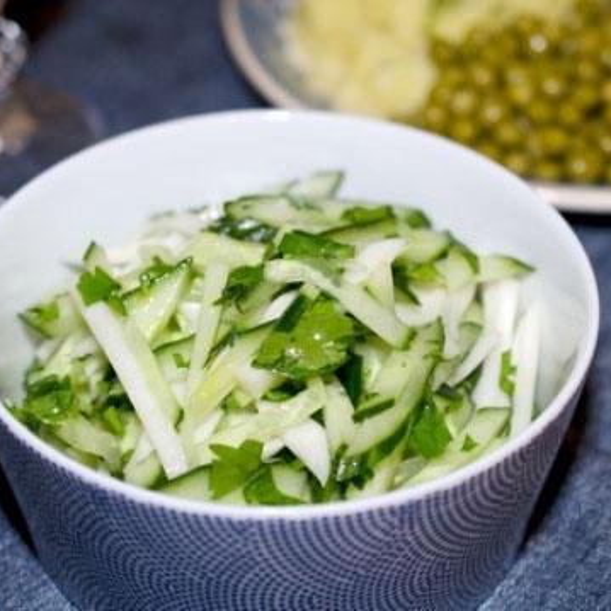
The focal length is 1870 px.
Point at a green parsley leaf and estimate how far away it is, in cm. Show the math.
Position in the image: (308, 341)
Endpoints: (256, 366), (351, 319)
Size in the image = √((351 − 256)² + (366 − 319)²) = 106 px
Real size ≈ 2.5 cm
Depth = focal length × real size ÷ size in the image = 1870 × 2.5 ÷ 106 = 44.1 cm
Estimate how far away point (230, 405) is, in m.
0.44
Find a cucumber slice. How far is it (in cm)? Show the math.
Position in the image: (138, 380)
Endpoints: (75, 293), (186, 470)
Size in the image = √((186 − 75)² + (470 − 293)²) = 209 px
Real size ≈ 4.9 cm
Depth = focal length × real size ÷ size in the image = 1870 × 4.9 ÷ 209 = 43.8 cm
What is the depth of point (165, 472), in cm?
42.6
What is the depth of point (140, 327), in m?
0.45
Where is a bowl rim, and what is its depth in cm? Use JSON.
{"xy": [307, 508], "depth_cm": 39.0}
